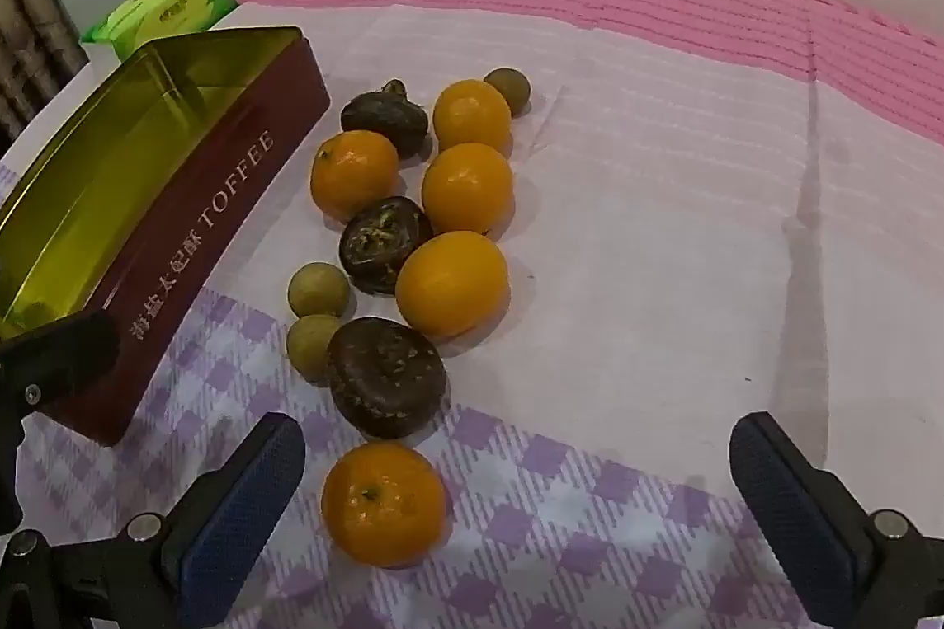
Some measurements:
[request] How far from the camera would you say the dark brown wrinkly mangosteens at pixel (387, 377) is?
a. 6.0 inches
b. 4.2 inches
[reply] a
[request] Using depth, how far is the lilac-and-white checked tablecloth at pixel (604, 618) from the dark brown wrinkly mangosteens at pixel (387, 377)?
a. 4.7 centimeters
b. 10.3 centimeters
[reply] b
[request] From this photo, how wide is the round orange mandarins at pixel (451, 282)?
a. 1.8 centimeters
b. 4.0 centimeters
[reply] b
